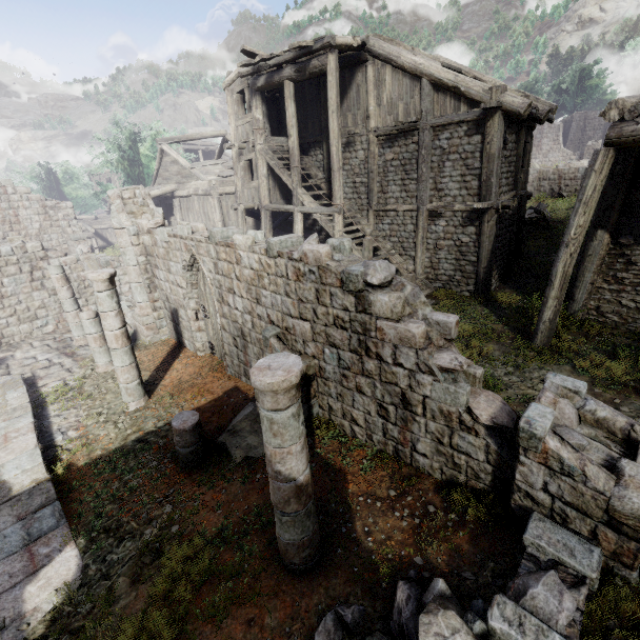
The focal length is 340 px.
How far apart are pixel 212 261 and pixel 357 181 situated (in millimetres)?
8557

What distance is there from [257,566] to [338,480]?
6.26 ft

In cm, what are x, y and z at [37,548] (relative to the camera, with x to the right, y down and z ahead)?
(-479, 389, 580)

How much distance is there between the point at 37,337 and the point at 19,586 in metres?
13.3

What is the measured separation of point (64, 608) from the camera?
4.93m

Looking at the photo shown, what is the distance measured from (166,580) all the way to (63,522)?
108 inches

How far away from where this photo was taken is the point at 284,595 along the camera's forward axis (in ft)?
14.6

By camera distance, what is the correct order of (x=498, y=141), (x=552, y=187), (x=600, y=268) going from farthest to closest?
(x=552, y=187)
(x=498, y=141)
(x=600, y=268)

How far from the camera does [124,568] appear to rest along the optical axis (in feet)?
17.6

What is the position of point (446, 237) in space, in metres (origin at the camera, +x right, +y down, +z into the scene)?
(4.87, -3.17, 12.83)

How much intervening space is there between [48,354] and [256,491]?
12340 millimetres

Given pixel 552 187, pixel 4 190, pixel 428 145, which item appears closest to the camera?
pixel 428 145

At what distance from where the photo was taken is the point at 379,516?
211 inches

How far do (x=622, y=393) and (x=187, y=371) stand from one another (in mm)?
11410

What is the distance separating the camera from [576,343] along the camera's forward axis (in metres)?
8.58

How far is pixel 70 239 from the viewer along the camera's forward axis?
2163 centimetres

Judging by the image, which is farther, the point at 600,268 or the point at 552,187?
the point at 552,187

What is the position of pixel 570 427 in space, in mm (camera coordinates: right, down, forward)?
(3383, 1460, 4485)

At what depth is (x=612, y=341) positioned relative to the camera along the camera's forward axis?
28.2 ft

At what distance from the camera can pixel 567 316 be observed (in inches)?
378

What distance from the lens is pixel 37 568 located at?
5498 millimetres

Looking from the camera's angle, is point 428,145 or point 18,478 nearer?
point 18,478
